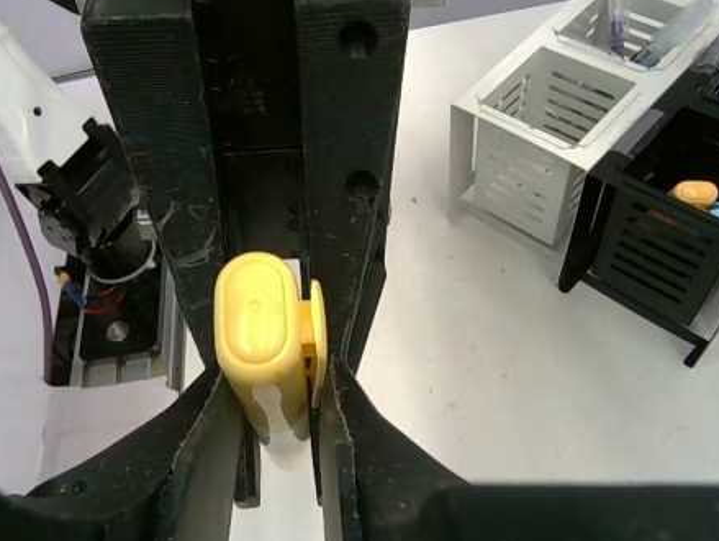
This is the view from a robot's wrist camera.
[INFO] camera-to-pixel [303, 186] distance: 0.172 meters.
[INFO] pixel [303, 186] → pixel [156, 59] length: 0.056 meters.
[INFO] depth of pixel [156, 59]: 0.126 meters.
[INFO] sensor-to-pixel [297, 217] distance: 0.179 meters.
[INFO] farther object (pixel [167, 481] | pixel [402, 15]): Pixel [402, 15].
